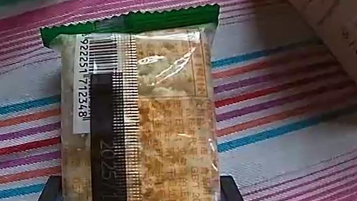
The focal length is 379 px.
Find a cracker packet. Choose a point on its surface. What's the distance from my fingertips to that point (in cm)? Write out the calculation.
Where the fingertips would meet: pixel (142, 188), depth ≈ 12.9 cm
Cracker packet: pixel (139, 166), depth ≈ 10.5 cm
Forward = object depth − fingertip depth = 10.5 − 12.9 = -2.4 cm
Right of the fingertips ≈ -0.1 cm
Down from the fingertips ≈ -1.3 cm
Distance = √(forward² + right² + down²) = √((-2.4)² + (-0.1)² + (-1.3)²) = 2.7 cm
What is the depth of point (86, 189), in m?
0.103
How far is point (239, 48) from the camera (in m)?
0.141
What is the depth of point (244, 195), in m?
0.122
